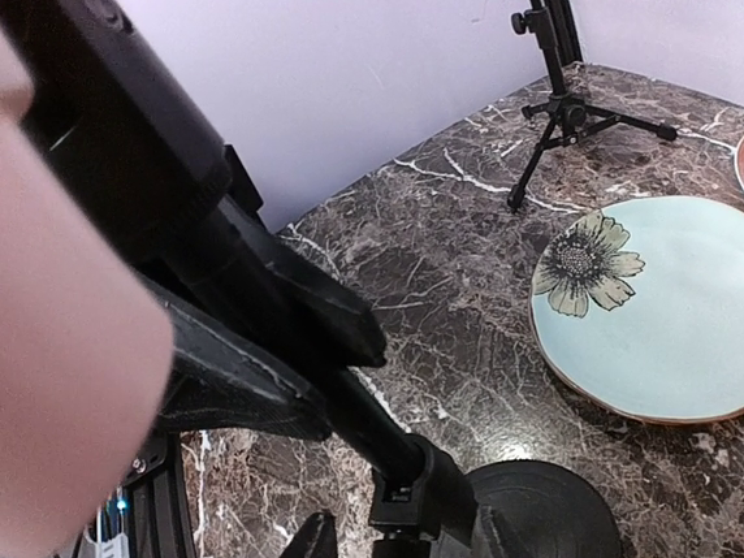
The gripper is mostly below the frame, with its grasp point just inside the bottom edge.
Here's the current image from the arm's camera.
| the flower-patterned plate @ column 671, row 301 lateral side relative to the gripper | right |
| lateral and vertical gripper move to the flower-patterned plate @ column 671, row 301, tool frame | 18.0 centimetres right / 2.4 centimetres down |
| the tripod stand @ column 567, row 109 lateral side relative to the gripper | right |
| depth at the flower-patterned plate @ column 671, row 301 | 26.5 centimetres |
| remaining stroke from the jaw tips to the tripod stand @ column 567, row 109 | 36.9 centimetres |
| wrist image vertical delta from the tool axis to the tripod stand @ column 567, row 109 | 9.3 centimetres up |
